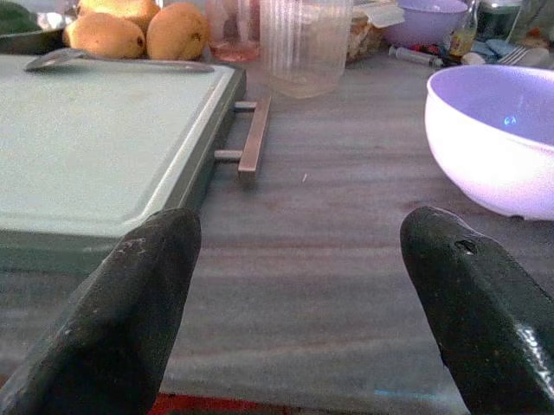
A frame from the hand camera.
What's the distance from my viewpoint to the spot at pixel (142, 114)?
=> 267 mm
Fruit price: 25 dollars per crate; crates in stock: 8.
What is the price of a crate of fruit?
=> 25 dollars per crate
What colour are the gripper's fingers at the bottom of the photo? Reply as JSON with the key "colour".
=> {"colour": "black"}
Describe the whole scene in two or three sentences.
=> A gripper with two dark fingers is held over a grey, wood-patterned surface. A pale panel with a bar handle lies on the left, and a light purple bowl sits on the right. Yellow-orange fruit, clear containers and assorted kitchen clutter are along the back.
how far away is the spot @ (253, 139) from the spot at pixel (28, 277)
=> 152 mm
camera to the spot at pixel (261, 223) longer than camera to the spot @ (253, 139)? (yes/no)
=> no
Camera-to-spot at pixel (523, 234) range?
=> 197 mm
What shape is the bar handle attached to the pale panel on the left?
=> It is a long, straight bar joined to the panel by two short posts.
